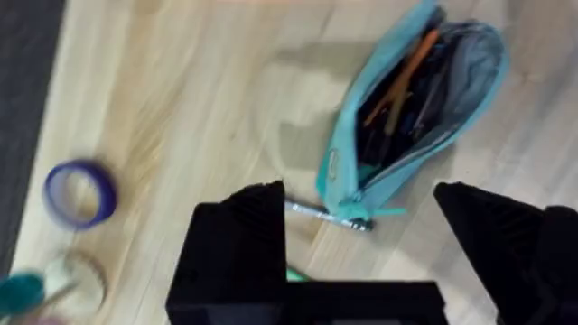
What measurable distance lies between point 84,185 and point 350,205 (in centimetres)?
38.6

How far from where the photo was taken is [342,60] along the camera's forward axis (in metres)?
0.366

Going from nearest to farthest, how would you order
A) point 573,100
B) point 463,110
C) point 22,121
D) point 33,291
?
point 463,110 → point 573,100 → point 33,291 → point 22,121

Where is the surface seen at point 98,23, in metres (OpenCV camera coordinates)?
(-0.236, -0.179, 0.413)

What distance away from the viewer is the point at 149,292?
1.581 feet

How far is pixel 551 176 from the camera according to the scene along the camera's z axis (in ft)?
1.141

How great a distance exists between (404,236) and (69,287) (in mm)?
480

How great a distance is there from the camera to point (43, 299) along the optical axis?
1.492 feet

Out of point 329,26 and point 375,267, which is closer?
point 329,26

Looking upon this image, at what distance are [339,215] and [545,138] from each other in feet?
0.759

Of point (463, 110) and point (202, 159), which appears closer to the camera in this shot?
point (463, 110)

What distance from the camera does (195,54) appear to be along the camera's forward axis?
1.303 ft

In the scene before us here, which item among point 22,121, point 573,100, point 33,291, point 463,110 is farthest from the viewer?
point 22,121

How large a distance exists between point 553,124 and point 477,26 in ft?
0.461

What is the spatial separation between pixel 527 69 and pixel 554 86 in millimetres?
31

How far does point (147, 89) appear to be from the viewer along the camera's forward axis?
41.9cm

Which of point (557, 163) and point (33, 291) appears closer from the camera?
point (557, 163)

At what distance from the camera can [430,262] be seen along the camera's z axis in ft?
1.279

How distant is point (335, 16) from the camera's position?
358mm

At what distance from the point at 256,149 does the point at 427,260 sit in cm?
24.4

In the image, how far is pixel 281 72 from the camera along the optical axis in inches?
15.02

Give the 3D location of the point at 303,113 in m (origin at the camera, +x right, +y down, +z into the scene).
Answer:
(0.021, -0.062, 0.386)

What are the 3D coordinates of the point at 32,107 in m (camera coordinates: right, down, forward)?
(-1.149, -0.262, 1.484)
